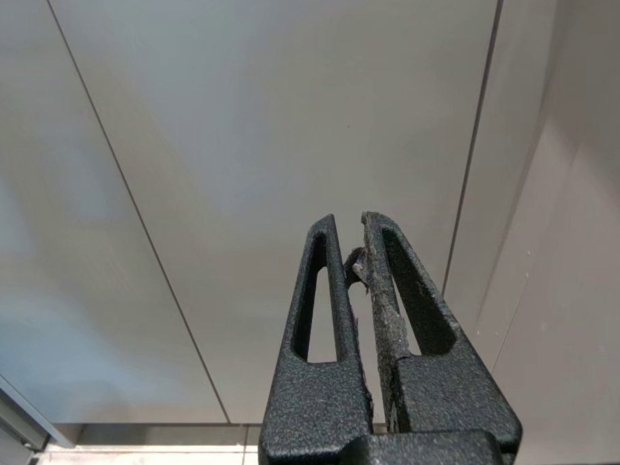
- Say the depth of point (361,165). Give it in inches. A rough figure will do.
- From the viewpoint of this photo, point (361,165) is 18 inches away.
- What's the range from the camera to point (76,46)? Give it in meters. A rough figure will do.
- Point (76,46) lies at roughly 0.38 meters from the camera.
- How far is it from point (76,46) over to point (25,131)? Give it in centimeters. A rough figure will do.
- A string stretched from point (76,46) to point (25,131) would measure 11 centimeters.
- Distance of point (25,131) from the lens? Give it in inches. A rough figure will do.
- From where the picture was taken, point (25,131) is about 17 inches away.
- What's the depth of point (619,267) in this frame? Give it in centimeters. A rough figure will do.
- In camera coordinates, point (619,267) has a depth of 37 centimeters.
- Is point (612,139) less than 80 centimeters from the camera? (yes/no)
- Yes
